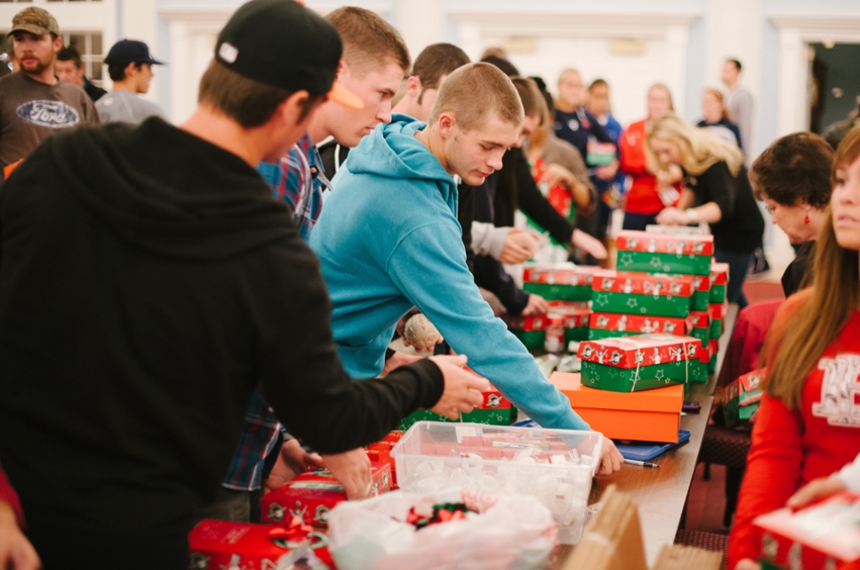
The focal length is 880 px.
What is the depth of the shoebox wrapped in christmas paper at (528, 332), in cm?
337.7
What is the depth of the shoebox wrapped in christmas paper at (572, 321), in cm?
346.3
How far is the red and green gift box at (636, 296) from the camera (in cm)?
310.2
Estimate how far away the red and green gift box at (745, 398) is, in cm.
299.6
